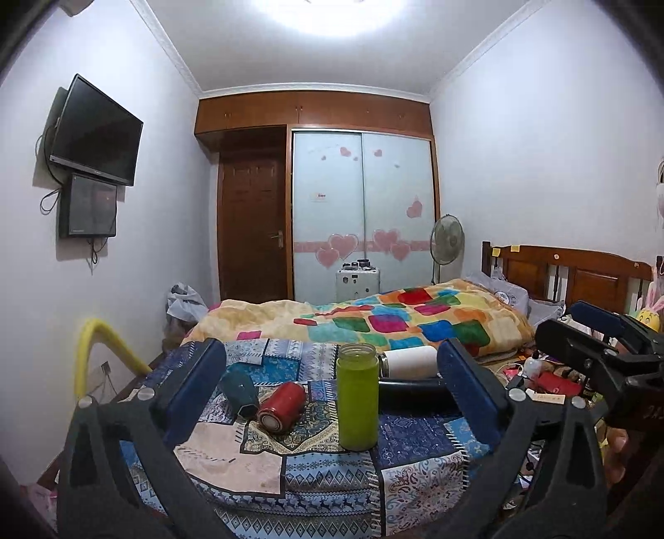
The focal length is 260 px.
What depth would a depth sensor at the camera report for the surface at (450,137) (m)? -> about 2.06 m
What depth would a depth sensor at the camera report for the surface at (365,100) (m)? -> about 2.26 m
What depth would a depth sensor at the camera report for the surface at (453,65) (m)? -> about 1.59 m
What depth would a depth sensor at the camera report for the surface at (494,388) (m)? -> about 0.07 m
